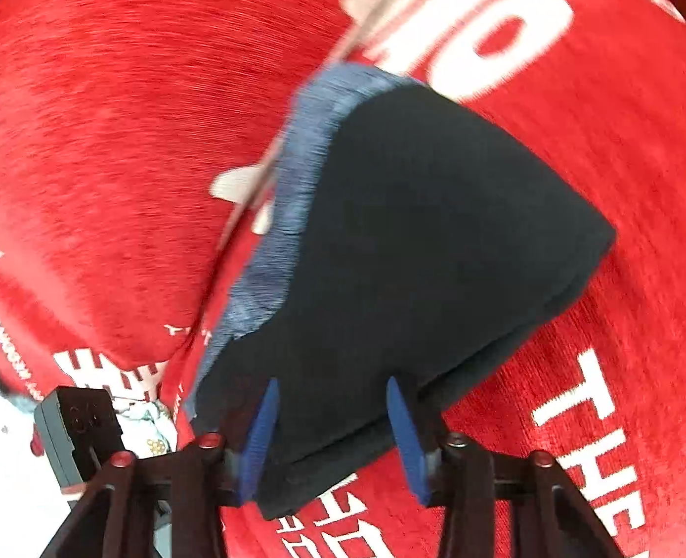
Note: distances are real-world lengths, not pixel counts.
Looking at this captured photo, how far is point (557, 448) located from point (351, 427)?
10.7 cm

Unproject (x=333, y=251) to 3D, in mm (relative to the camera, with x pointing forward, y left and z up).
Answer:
(168, 5, 15)

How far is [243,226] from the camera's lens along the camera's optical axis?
336 millimetres

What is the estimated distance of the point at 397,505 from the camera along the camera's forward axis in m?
0.154

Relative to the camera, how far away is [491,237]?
0.363 ft

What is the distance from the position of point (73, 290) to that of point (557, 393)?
1.571ft

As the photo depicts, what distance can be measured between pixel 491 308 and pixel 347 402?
89 mm

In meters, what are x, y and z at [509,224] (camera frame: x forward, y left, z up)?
(0.105, -0.065, 0.022)

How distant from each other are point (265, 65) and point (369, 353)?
0.227 meters

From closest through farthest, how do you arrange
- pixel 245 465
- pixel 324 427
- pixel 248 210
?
1. pixel 245 465
2. pixel 324 427
3. pixel 248 210

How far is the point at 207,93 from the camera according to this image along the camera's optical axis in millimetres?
192

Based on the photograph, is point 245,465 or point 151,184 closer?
point 245,465

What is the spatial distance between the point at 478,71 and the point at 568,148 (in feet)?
0.235

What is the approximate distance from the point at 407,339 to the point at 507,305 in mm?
48

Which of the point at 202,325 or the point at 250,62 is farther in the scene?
the point at 202,325

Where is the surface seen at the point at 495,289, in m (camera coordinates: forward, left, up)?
(0.111, -0.061, -0.003)

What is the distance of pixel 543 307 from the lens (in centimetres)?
10.1

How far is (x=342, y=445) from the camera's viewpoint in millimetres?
153

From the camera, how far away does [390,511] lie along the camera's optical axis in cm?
15.8

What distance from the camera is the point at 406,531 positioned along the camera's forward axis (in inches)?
5.73

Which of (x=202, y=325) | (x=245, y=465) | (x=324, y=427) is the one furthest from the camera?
(x=202, y=325)

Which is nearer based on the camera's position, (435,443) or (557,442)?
(435,443)

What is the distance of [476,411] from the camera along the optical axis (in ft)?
0.411
